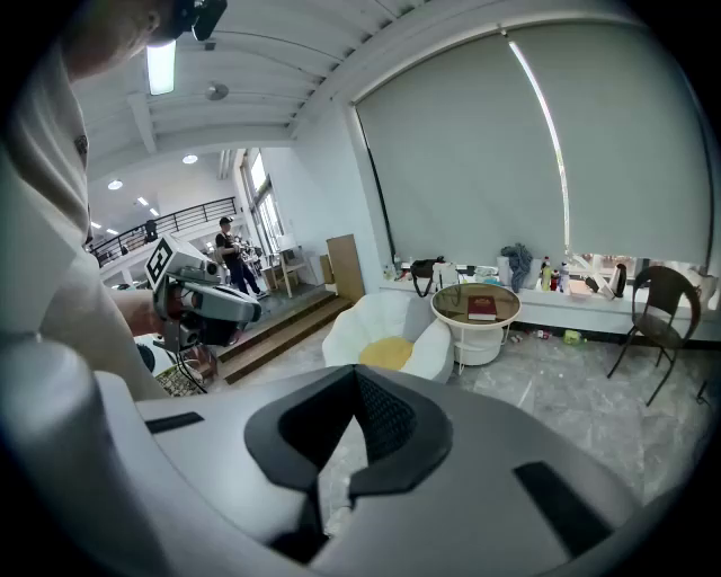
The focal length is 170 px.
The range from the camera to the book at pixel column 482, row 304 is 873 mm.
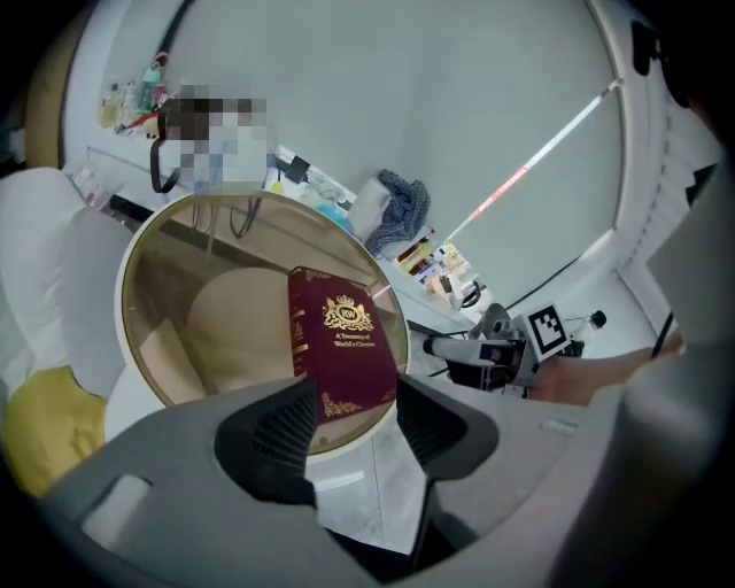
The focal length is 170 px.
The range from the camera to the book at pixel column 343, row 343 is 238 mm.
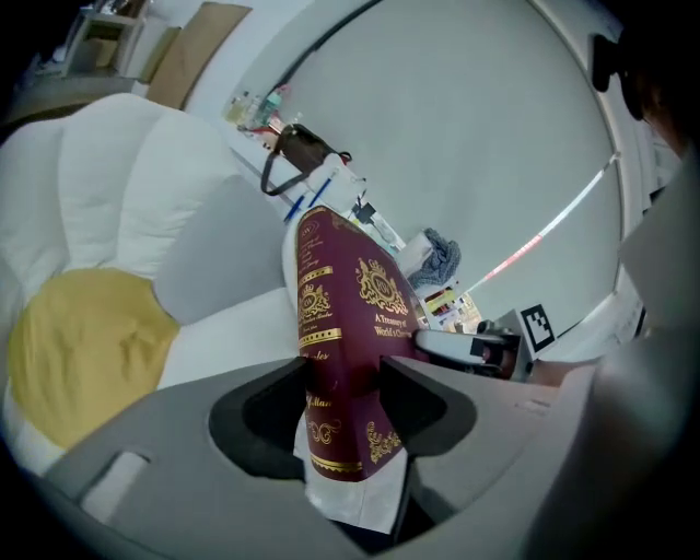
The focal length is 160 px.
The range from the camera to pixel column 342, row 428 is 89 mm.
